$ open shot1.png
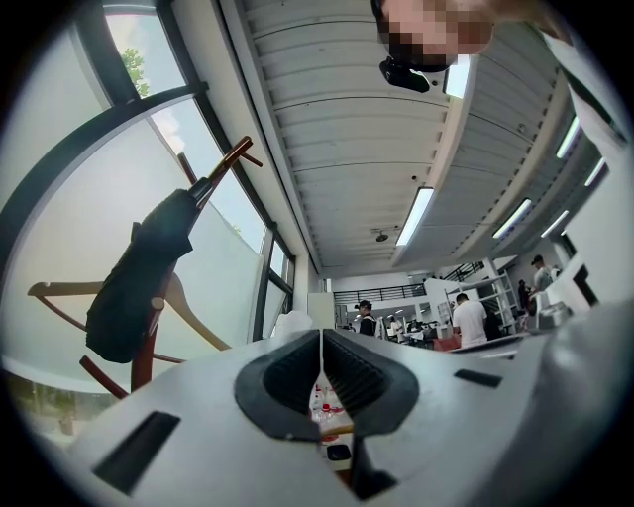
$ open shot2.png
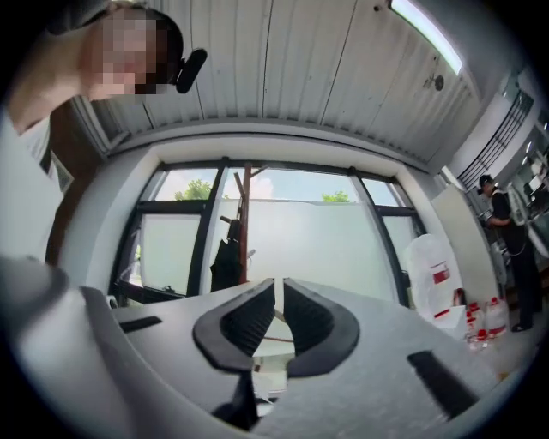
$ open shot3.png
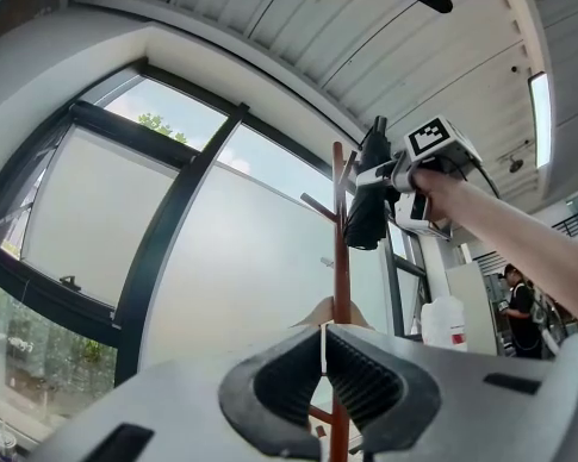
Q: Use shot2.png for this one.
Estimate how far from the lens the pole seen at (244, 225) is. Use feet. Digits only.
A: 1.3
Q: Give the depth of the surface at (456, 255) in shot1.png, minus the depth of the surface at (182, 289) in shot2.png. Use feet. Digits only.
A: 7.5
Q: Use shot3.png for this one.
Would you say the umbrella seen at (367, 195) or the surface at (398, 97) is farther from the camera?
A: surface at (398, 97)
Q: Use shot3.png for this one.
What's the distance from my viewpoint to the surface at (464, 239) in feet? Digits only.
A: 7.3
